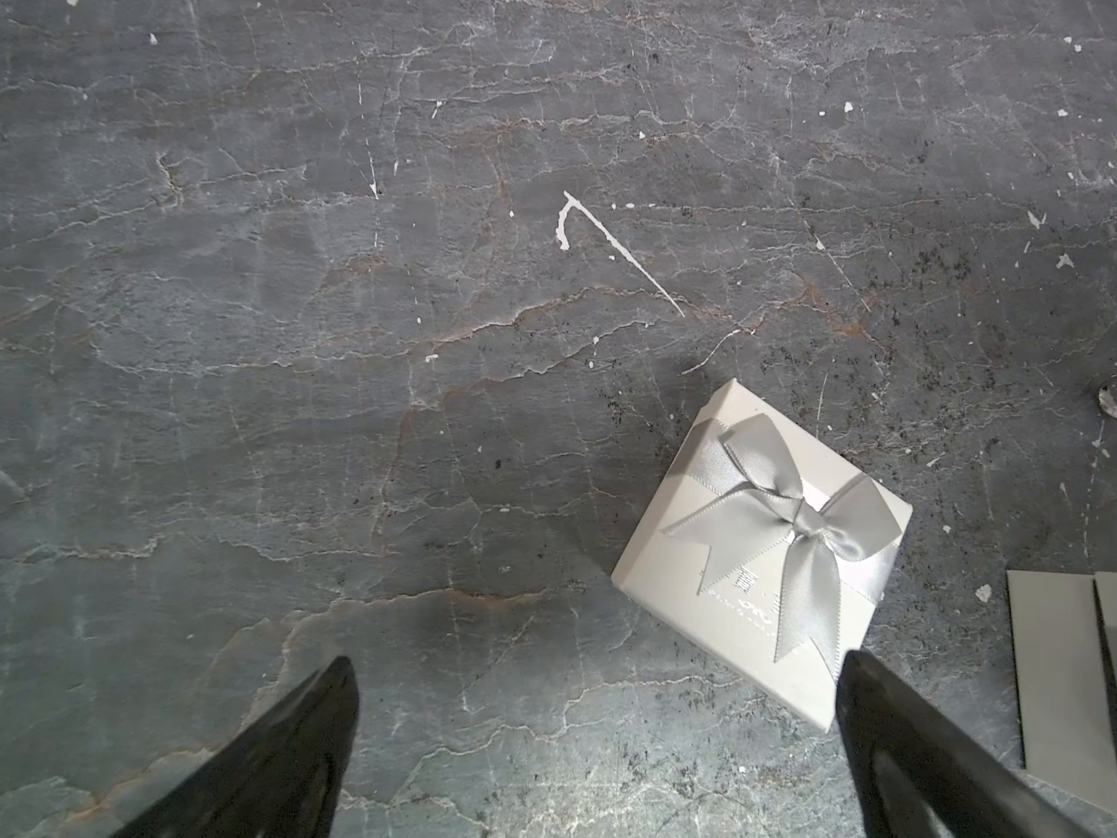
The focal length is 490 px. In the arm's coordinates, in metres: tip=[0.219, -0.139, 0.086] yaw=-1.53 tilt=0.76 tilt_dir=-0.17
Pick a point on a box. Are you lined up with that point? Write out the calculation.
Box: at (727, 616)
Going straight down, the gripper lands at: (555, 632)
Offset right in the picture ≈ 0.047 m
Offset up in the picture ≈ 0.007 m
Picture right, in the arm's axes = (cos(yaw), sin(yaw)) = (cos(-1.53), sin(-1.53)) = (0.041, -0.999)
Picture up, in the arm's axes = (-sin(yaw), cos(yaw)) = (0.999, 0.041)
Move = offset right * picture right + offset up * picture up = 0.047 * (0.041, -0.999) + 0.007 * (0.999, 0.041) = (0.009, -0.047) m
New position = tip + move = (0.219, -0.139) + (0.009, -0.047) = (0.228, -0.186) m
Distance to move = sqrt(0.009^2 + (-0.047)^2) = 0.048 m
Lined up (within 0.02 m)? 0.048 >= 0.02, so no
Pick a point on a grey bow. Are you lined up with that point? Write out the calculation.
Grey bow: at (737, 459)
Going straight down, the gripper lands at: (555, 632)
Offset right in the picture ≈ 0.052 m
Offset up in the picture ≈ 0.052 m
Picture right, in the arm's axes = (cos(yaw), sin(yaw)) = (cos(-1.53), sin(-1.53)) = (0.041, -0.999)
Picture up, in the arm's axes = (-sin(yaw), cos(yaw)) = (0.999, 0.041)
Move = offset right * picture right + offset up * picture up = 0.052 * (0.041, -0.999) + 0.052 * (0.999, 0.041) = (0.054, -0.050) m
New position = tip + move = (0.219, -0.139) + (0.054, -0.050) = (0.273, -0.189) m
Distance to move = sqrt(0.054^2 + (-0.050)^2) = 0.074 m
Lined up (within 0.02 m)? 0.074 >= 0.02, so no
